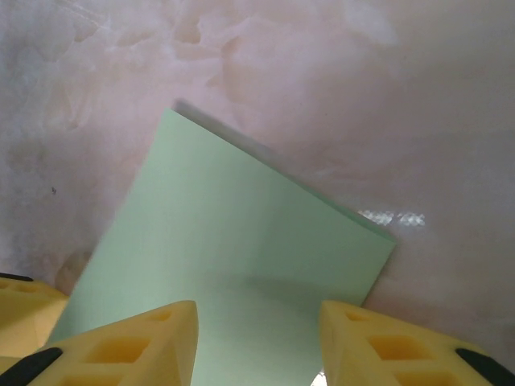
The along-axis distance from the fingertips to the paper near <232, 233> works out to 2.5 centimetres.
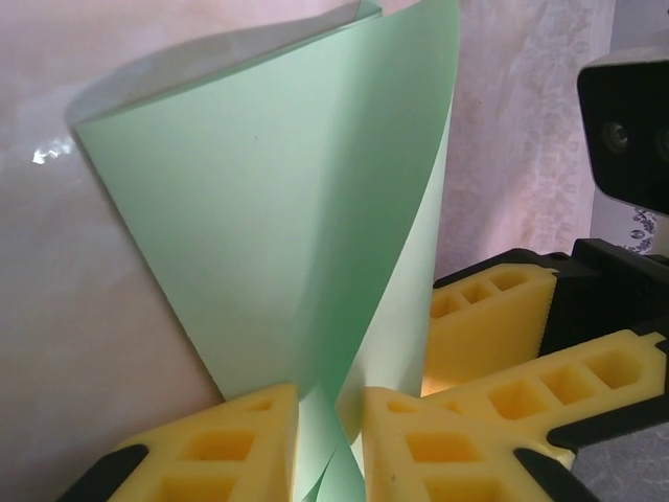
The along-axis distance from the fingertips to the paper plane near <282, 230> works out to 0.6 centimetres.
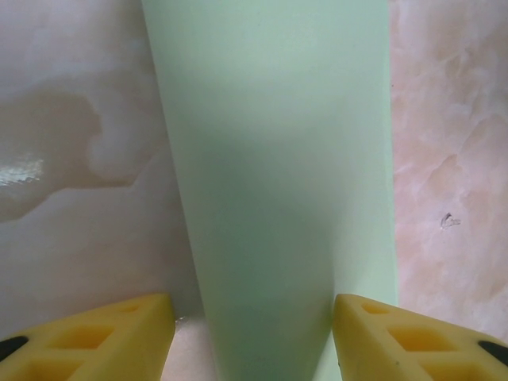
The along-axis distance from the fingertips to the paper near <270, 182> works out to 1.2 centimetres.
